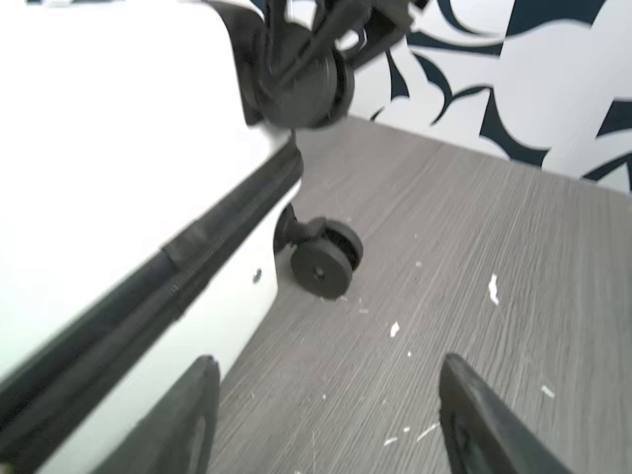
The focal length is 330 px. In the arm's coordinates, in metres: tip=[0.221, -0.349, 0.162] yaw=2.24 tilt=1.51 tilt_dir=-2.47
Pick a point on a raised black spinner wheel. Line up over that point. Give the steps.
Raised black spinner wheel: pixel (300, 80)
Spot straight below the gripper: below the image
Offset right in the image: about -0.013 m
Offset up in the image: about 0.145 m
Image right, in the arm's axes = (cos(yaw), sin(yaw)) = (cos(2.24), sin(2.24)) = (-0.620, 0.784)
Image up, in the arm's axes = (-sin(yaw), cos(yaw)) = (-0.784, -0.620)
Move = offset right * image right + offset up * image up = -0.013 * (-0.620, 0.784) + 0.145 * (-0.784, -0.620) = (-0.106, -0.100) m
Goal = tip + move = (0.221, -0.349) + (-0.106, -0.100) = (0.115, -0.449) m
Distance to move = sqrt((-0.106)^2 + (-0.100)^2) = 0.146 m
Already lined up (within 0.02 m)? 0.146 >= 0.02, so no
